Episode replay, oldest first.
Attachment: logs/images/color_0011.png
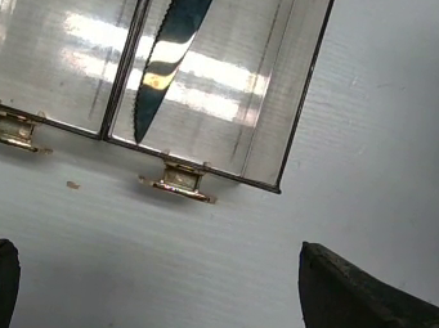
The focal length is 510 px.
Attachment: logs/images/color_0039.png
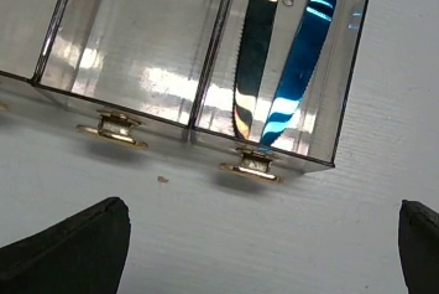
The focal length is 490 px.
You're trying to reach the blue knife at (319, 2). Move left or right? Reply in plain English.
To center on the blue knife at (319, 2), the arm must translate right.
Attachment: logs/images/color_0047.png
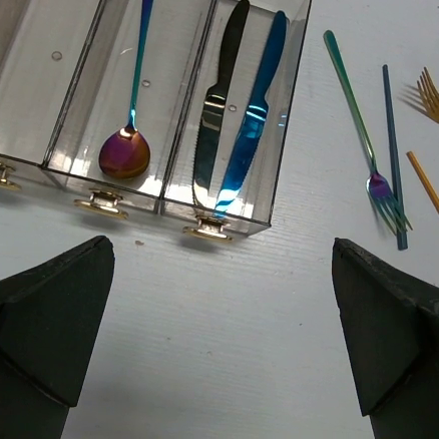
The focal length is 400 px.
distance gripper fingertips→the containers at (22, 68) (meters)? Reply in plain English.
The distance separating the containers at (22, 68) from the fingertips is 0.279 m.
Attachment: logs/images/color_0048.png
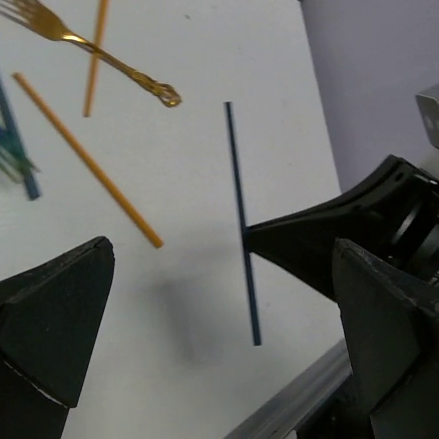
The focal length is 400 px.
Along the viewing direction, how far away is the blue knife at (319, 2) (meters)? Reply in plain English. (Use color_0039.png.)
The depth of the blue knife at (319, 2) is 0.332 m.
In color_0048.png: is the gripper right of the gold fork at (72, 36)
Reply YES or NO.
YES
